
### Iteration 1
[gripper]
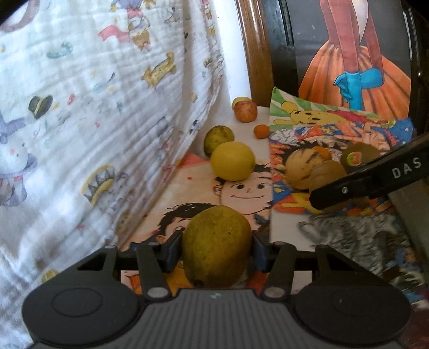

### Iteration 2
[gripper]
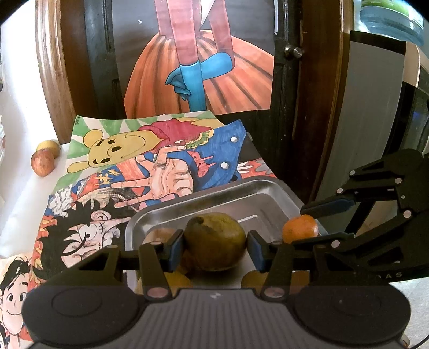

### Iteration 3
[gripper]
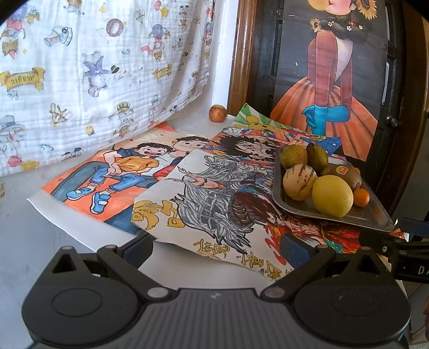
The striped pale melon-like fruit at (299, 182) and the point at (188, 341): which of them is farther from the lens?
The striped pale melon-like fruit at (299, 182), it's more distant.
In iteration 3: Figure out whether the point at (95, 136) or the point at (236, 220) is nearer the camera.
That's the point at (236, 220).
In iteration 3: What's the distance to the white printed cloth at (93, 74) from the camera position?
It's roughly 8.9 inches from the lens.
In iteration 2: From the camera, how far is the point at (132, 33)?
18.3 inches.
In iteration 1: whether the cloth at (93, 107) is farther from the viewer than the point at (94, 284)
yes
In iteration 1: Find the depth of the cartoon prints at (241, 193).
That's 9.9 inches.
